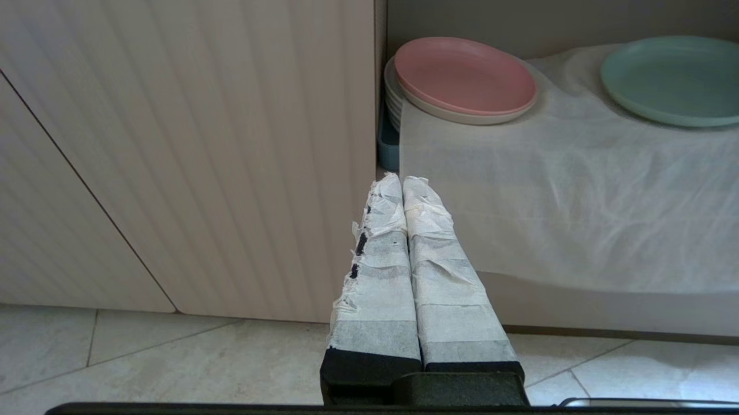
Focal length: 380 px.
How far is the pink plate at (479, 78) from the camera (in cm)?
50.9
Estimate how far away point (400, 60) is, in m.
0.513
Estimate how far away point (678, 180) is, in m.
0.459
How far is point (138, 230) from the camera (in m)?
0.550
